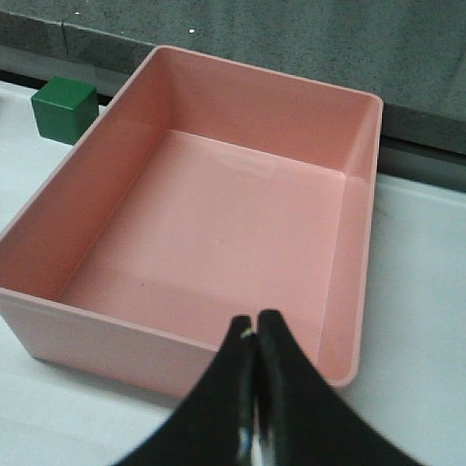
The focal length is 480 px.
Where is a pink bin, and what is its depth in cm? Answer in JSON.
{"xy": [211, 201], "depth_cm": 48.8}
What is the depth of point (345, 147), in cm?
52.5
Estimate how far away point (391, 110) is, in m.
0.49
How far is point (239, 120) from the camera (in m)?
0.53
